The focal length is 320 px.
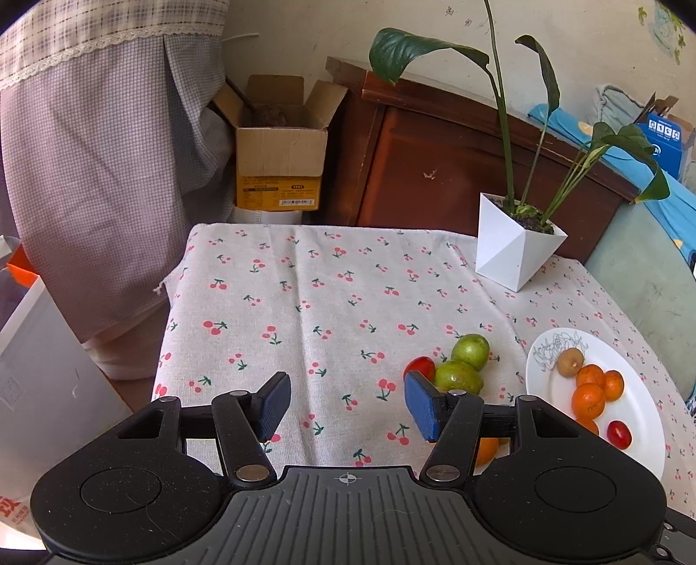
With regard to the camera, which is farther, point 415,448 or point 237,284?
point 237,284

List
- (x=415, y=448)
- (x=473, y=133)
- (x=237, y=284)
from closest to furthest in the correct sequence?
(x=415, y=448)
(x=237, y=284)
(x=473, y=133)

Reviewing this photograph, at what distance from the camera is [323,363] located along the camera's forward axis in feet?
0.729

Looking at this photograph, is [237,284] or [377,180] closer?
[237,284]

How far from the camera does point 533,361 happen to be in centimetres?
24.9

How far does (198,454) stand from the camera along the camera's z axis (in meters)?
0.154

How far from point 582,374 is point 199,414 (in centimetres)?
30.1

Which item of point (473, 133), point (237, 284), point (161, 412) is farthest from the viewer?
point (473, 133)

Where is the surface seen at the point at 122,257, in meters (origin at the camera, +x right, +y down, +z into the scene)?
(-0.301, -0.057, 0.352)

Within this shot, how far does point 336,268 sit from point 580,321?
31.2cm

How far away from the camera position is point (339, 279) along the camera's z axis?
29.5cm

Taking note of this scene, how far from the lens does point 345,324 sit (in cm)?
25.5

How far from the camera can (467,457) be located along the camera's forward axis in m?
0.062

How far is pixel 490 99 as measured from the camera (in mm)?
625

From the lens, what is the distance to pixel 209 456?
0.507 feet

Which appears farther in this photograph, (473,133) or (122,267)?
(122,267)

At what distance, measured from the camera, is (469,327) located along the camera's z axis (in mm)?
286

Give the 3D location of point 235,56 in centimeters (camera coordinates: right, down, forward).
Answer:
(-23.6, -50.6, 50.3)

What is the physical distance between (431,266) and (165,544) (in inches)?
13.66

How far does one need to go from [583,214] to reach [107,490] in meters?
0.581

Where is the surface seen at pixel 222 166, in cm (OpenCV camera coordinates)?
(-17.7, -18.7, 40.2)

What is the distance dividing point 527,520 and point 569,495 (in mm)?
12

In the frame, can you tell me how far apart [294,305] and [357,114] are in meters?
0.248
